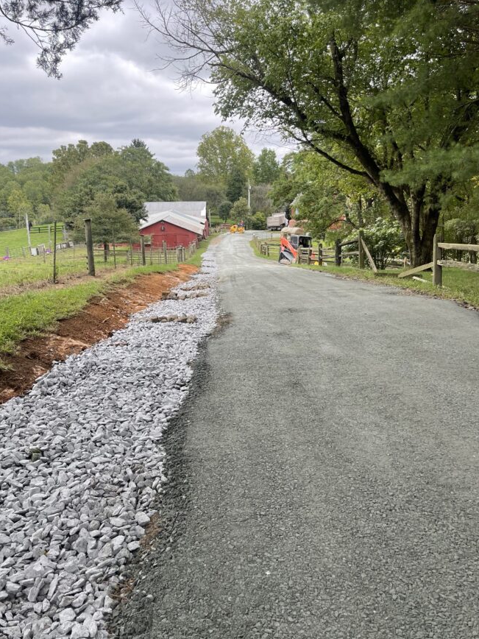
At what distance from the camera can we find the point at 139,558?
2336 millimetres

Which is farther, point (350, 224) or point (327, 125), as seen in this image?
point (350, 224)

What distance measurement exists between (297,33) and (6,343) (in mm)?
12082

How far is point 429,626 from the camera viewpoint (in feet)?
6.05

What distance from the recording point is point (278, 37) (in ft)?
40.2

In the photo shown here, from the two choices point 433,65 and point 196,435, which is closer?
point 196,435

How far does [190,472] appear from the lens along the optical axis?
309 centimetres

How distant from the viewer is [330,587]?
6.75 feet

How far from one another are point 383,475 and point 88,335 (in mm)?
5314

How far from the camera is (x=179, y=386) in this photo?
4773 millimetres

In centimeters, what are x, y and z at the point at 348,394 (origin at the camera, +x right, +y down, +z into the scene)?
(106, 73, 424)

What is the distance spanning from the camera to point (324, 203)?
2035cm

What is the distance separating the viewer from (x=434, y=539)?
232 centimetres

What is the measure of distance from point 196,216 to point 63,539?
59160mm

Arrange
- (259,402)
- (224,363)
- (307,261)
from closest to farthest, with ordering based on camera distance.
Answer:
(259,402) → (224,363) → (307,261)

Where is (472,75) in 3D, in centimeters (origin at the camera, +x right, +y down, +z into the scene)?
(399, -417, 721)

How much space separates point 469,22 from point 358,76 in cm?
748

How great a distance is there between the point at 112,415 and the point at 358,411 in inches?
87.0

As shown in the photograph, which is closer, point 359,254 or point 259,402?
point 259,402

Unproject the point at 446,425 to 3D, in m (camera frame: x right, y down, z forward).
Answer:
(1.68, 0.85, 3.54)

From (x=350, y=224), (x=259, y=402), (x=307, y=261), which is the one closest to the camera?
(x=259, y=402)

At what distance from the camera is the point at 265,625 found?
189 centimetres

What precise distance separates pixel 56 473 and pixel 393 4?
744cm
